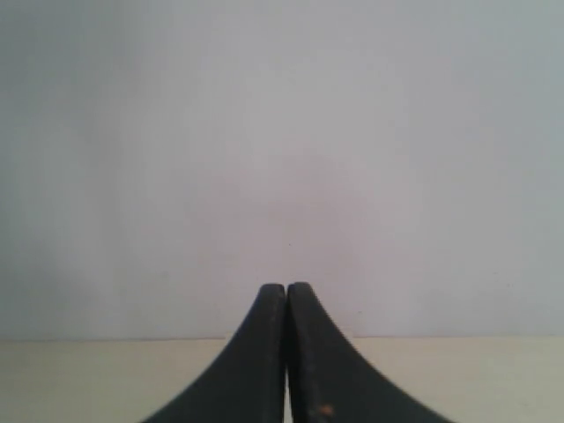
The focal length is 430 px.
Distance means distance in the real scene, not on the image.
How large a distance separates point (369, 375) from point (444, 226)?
566 millimetres

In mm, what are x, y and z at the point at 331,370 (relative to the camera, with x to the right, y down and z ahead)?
(9, 30, 75)

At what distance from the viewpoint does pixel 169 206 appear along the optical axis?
2.253 ft

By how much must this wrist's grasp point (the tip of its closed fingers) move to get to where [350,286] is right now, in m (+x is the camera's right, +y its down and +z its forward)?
(0.104, 0.106, 0.542)

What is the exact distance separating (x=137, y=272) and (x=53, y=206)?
6.96 inches

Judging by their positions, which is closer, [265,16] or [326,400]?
[326,400]

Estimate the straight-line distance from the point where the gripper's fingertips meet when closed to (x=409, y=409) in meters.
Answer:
0.06

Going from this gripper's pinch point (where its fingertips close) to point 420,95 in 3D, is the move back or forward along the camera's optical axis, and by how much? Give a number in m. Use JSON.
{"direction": "forward", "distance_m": 0.436}

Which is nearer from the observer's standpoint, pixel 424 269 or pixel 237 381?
pixel 237 381

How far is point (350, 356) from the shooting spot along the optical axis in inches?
3.17

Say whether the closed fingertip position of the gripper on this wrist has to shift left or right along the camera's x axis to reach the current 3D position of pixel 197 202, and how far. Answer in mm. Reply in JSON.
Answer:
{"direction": "left", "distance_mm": 130}

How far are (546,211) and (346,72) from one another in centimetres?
31.2

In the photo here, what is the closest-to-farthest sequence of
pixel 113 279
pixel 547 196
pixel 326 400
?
pixel 326 400 < pixel 547 196 < pixel 113 279

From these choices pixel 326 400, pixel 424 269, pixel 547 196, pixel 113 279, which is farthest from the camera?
pixel 113 279

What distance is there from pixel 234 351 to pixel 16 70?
2.405 feet

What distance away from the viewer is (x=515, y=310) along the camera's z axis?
61.3 centimetres

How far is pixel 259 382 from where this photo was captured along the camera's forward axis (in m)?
0.07

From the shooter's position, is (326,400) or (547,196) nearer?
(326,400)

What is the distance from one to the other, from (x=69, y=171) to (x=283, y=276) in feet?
1.25

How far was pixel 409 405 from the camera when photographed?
0.211ft

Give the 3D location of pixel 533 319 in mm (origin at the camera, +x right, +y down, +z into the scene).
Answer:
(352, 173, 611)

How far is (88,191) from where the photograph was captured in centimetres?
70.8

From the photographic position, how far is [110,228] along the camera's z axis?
2.375ft

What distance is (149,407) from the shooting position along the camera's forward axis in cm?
60.4

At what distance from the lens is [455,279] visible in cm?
62.0

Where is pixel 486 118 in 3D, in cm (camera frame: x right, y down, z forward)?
(25.8, -9.6, 54.7)

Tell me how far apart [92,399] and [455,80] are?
669 millimetres
